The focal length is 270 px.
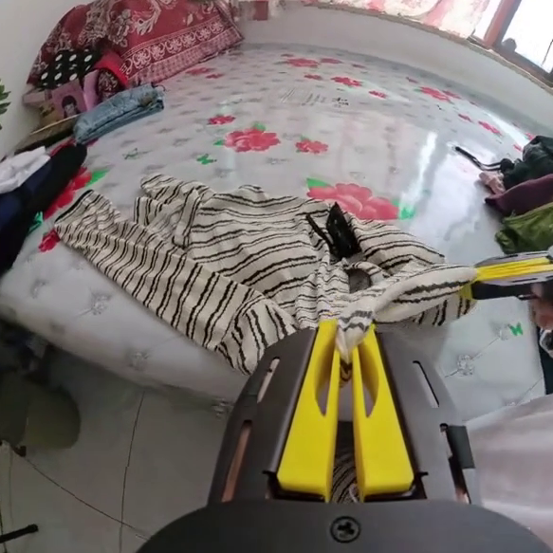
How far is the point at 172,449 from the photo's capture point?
35.51 inches

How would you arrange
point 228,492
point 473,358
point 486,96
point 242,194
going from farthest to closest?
point 486,96 > point 242,194 > point 473,358 > point 228,492

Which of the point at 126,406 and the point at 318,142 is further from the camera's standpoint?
the point at 126,406

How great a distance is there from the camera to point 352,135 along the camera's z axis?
0.688 m

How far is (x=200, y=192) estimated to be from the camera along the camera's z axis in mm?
480

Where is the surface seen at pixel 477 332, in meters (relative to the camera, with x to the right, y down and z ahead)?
(0.310, 0.080, 0.327)

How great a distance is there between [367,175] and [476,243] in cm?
28.4

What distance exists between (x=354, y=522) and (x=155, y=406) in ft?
3.963

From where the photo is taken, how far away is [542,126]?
1134 millimetres

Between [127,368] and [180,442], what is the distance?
0.780 meters

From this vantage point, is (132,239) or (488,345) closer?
(488,345)

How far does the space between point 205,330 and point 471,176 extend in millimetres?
785

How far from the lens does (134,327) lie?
1.175ft

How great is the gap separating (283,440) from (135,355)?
35.0cm

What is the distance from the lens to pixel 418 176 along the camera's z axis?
0.576m

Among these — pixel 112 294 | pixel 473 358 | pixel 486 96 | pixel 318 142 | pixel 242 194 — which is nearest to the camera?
pixel 473 358

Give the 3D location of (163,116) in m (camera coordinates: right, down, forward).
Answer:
(-0.403, -0.534, 0.802)

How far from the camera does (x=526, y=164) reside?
0.475 m

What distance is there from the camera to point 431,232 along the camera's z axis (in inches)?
17.90

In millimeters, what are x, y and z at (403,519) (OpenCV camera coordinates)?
(23, 49, 35)

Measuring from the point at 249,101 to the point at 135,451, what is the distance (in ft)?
4.500

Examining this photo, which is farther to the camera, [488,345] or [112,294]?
[112,294]

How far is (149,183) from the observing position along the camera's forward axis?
0.545 m
